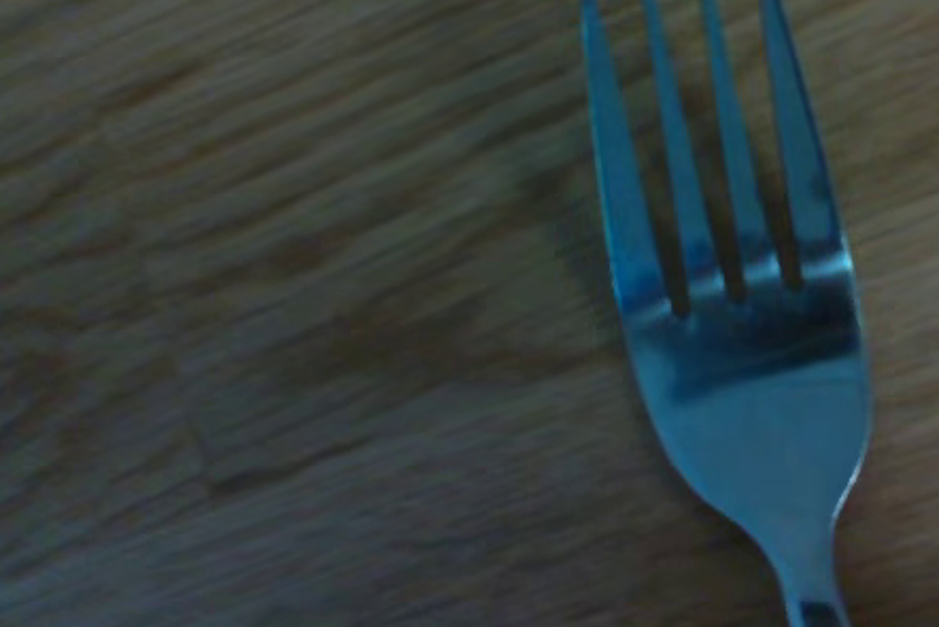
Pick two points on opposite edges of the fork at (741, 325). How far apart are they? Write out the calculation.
Real size ≈ 2.6 cm
Endpoints: (629, 353), (856, 298)
Size in pixels = √((856 − 629)² + (353 − 298)²) = 234 px
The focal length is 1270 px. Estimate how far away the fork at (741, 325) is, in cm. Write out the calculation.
Distance = focal length × real size ÷ size in pixels = 1270 × 2.6 ÷ 234 = 14.1 cm
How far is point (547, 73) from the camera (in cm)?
15.2
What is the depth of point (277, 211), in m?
0.149
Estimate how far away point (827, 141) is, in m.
0.150
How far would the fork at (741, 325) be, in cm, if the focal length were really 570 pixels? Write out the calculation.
Distance = focal length × real size ÷ size in pixels = 570 × 2.6 ÷ 234 = 6.3 cm
